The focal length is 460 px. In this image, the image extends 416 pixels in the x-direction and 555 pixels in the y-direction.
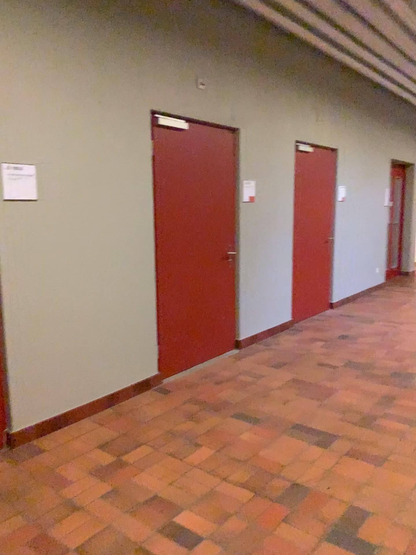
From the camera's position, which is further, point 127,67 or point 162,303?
point 162,303

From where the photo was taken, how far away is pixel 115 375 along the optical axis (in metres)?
3.46

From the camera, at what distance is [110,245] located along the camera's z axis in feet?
10.9

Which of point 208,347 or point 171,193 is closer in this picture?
point 171,193

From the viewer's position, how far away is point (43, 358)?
9.68 ft

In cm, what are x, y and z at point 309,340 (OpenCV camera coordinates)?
(111, 74, 496)

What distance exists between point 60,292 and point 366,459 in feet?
6.96

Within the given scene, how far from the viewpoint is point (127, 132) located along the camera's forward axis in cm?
338

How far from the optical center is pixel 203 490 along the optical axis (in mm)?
2357

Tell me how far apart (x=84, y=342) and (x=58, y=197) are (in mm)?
1009

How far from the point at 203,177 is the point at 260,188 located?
0.91m

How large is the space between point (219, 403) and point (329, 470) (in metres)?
1.08

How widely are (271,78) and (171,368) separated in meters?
3.14

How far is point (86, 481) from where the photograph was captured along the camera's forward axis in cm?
244

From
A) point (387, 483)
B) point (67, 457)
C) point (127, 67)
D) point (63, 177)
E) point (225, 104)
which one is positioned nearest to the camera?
point (387, 483)

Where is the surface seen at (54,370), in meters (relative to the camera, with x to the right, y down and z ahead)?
(-1.01, 0.65, 3.03)

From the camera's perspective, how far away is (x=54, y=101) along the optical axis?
2.87 m

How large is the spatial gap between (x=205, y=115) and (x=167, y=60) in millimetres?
600

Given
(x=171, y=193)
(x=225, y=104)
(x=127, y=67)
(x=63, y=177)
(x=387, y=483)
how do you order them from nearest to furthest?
1. (x=387, y=483)
2. (x=63, y=177)
3. (x=127, y=67)
4. (x=171, y=193)
5. (x=225, y=104)

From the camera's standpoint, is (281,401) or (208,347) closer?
(281,401)

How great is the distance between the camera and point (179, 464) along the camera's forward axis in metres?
2.60

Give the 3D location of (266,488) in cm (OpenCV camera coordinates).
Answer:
(31, 111, 237)

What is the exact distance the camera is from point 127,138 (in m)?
3.38
